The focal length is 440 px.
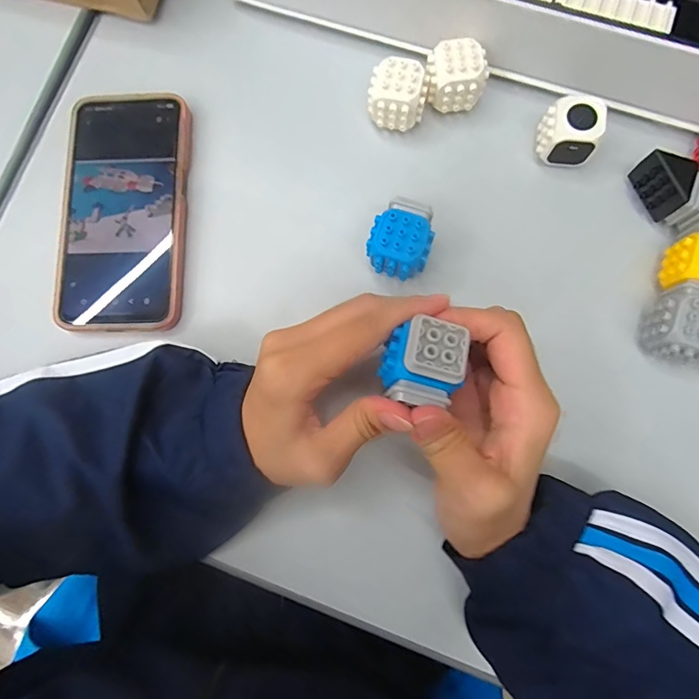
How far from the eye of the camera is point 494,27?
0.282 m

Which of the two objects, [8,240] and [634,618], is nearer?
[634,618]

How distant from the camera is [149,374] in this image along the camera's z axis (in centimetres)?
24.7

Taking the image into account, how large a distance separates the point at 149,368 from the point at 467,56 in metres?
0.273

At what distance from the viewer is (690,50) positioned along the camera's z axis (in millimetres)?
254

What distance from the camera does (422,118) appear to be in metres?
0.310

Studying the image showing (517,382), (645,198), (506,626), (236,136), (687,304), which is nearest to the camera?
(517,382)

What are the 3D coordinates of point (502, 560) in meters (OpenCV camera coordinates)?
(0.072, 0.099, 0.208)

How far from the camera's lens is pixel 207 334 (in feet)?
0.979

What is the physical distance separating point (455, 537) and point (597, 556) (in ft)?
0.234

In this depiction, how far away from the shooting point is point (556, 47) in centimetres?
27.9

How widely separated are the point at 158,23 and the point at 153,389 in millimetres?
288

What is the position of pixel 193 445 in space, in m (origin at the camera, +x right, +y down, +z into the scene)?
(-0.083, 0.051, 0.235)

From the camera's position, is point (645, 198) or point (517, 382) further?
point (645, 198)

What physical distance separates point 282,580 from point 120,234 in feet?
0.817

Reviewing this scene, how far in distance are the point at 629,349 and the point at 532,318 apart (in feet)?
0.199

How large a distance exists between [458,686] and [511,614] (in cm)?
21.8

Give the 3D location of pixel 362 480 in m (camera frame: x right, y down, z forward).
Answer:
(0.008, 0.080, 0.269)

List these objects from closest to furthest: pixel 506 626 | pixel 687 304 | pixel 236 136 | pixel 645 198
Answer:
1. pixel 506 626
2. pixel 687 304
3. pixel 645 198
4. pixel 236 136

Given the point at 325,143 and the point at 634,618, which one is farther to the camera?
the point at 325,143

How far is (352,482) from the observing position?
27.0 centimetres

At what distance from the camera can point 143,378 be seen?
0.806 ft

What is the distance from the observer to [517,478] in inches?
7.49
